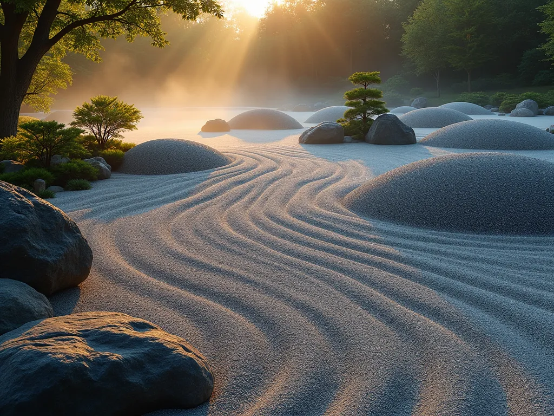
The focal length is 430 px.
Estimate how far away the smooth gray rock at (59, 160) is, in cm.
765.6
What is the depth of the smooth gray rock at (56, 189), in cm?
665.6
